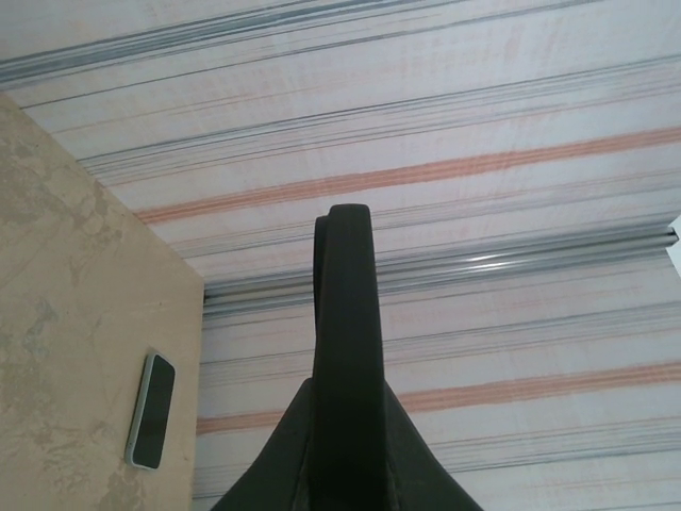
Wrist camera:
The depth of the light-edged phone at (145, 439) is 554 millimeters.
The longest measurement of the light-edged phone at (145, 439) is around 151 millimeters.
